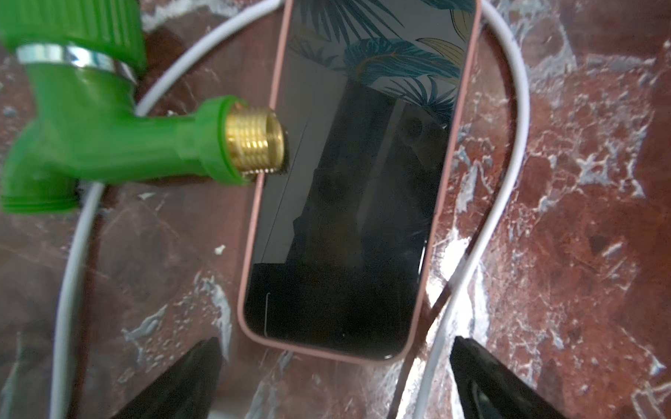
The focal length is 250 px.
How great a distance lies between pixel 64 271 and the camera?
0.362 ft

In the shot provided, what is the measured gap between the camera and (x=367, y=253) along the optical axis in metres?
0.10

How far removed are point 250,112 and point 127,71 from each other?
51mm

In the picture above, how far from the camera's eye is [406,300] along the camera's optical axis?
0.10 m

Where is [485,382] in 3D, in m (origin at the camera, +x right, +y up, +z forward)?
(0.045, -0.049, 0.076)

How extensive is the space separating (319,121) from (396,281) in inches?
2.69

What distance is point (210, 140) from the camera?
0.08 meters

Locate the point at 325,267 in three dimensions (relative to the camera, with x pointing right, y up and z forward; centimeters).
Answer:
(-0.4, -2.2, 10.3)

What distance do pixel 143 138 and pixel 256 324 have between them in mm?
76

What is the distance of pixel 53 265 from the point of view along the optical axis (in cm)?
11.0

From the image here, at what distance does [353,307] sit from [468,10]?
0.12m

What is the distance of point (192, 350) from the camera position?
82 mm

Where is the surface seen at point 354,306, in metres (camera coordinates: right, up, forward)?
(0.008, -0.037, 0.103)

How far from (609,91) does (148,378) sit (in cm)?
23.9

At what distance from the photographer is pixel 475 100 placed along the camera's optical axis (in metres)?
0.11

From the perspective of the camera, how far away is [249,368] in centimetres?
11.4

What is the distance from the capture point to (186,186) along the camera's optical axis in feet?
0.36

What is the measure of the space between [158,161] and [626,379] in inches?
8.56
